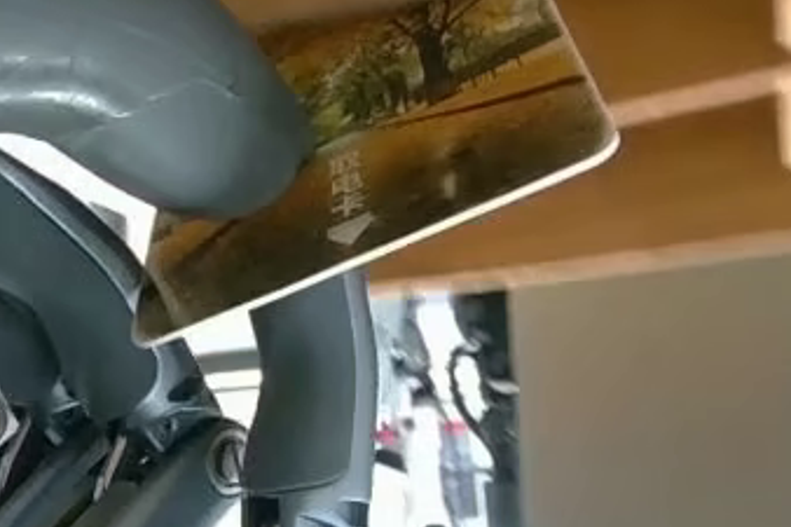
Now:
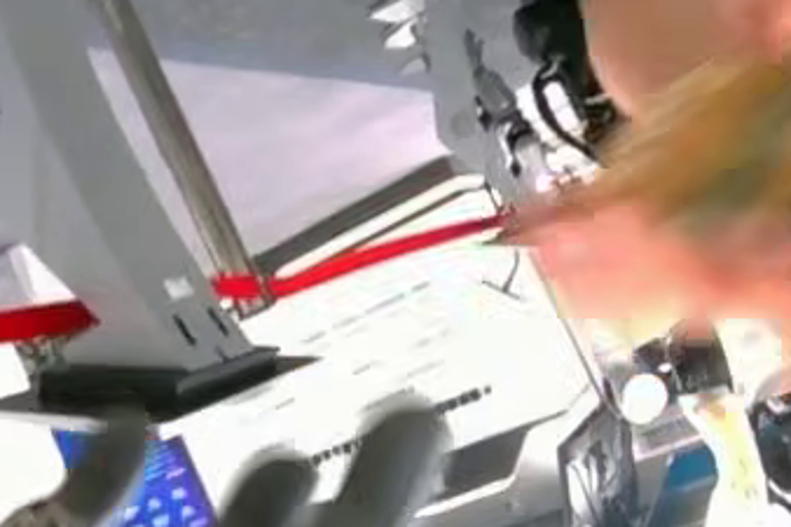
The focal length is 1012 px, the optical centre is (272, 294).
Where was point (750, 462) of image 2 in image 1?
out of view
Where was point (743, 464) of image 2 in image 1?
out of view
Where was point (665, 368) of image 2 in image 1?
out of view
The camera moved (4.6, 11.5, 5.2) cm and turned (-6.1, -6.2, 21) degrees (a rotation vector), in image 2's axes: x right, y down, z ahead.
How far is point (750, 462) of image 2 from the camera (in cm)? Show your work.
Same point in image 1: out of view, so can't triangulate
Estimated depth ≈ 175.3 cm
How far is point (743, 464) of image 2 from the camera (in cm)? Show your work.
Same point in image 1: out of view, so can't triangulate
Estimated depth ≈ 176.1 cm
